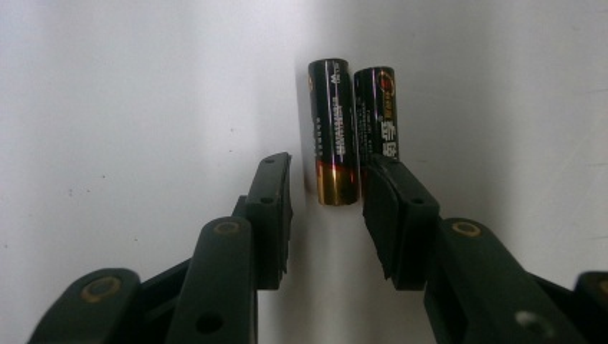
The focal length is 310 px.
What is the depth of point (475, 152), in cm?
12.3
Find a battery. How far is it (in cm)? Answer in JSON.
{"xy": [330, 85], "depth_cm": 10.1}
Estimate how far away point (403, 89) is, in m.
0.118
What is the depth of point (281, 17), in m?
0.112
